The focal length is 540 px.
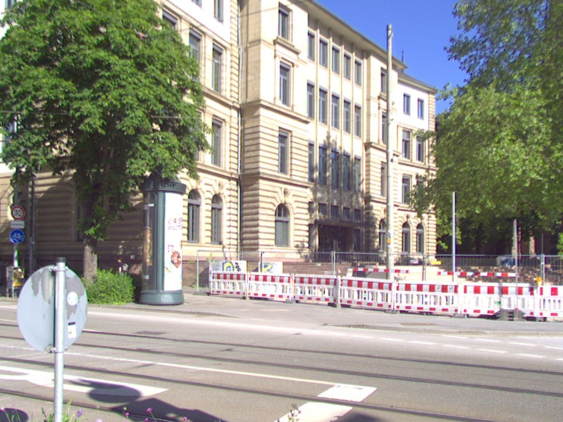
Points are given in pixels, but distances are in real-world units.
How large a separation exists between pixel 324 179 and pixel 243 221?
9.70 meters

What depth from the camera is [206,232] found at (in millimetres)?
31779

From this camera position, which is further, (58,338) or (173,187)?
(173,187)

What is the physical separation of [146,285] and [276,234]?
57.2 feet

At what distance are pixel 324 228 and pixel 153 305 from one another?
80.4 ft

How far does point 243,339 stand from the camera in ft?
34.8

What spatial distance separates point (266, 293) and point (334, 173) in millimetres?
19292

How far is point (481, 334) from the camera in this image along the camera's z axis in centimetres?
1259

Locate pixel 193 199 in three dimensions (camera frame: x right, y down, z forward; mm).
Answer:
(-5214, -687, 31821)

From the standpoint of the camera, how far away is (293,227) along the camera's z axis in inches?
1454

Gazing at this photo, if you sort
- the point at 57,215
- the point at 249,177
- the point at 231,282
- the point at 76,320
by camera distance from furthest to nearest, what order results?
the point at 249,177
the point at 57,215
the point at 231,282
the point at 76,320

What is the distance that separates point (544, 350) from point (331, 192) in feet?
106

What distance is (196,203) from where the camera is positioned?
31.3 m

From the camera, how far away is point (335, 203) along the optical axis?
42.6 metres

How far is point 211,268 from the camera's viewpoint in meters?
27.6

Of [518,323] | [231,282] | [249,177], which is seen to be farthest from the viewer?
[249,177]

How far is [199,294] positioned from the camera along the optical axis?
940 inches

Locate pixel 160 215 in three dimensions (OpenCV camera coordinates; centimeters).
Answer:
(-435, 17, 1917)

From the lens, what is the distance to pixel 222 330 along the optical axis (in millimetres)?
12424

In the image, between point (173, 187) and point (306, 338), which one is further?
point (173, 187)

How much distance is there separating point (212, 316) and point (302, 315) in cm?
283

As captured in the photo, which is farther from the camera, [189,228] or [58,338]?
[189,228]

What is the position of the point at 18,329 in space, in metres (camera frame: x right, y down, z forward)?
(-6.01, 2.61, 11.91)
